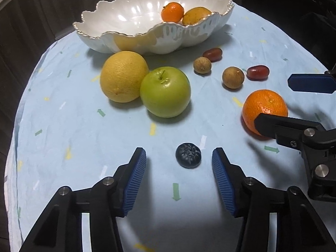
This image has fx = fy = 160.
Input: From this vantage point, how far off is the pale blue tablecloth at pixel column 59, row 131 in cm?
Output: The distance from the camera to the pale blue tablecloth at pixel column 59, row 131 comes out to 15.0 cm.
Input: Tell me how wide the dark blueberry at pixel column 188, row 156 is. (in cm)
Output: Width-wise, the dark blueberry at pixel column 188, row 156 comes in at 2.0 cm.
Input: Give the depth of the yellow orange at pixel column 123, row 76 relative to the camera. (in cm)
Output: From the viewpoint of this photo, the yellow orange at pixel column 123, row 76 is 14.0 cm away.
